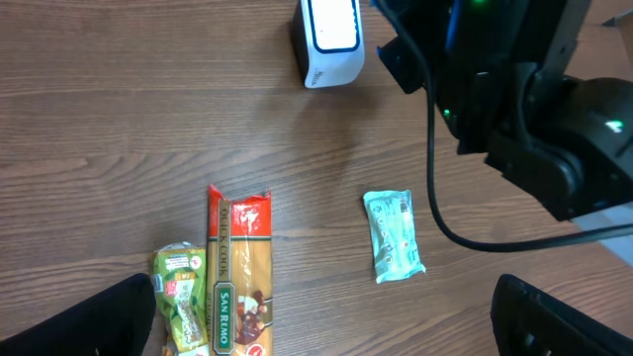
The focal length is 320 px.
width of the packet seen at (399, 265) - 6.5 cm
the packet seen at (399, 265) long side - 13.3 cm
